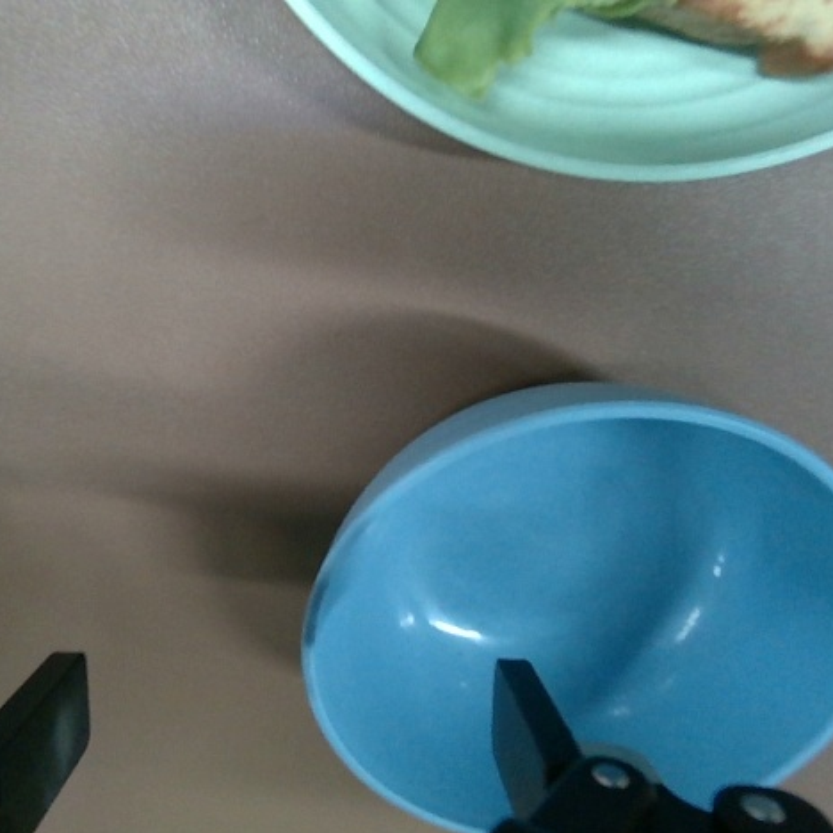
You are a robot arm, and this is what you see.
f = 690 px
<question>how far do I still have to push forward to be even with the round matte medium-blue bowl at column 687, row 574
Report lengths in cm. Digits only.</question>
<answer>4.3</answer>
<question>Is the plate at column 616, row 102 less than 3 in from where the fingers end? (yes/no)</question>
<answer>no</answer>
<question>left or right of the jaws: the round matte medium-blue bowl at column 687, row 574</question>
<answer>right</answer>
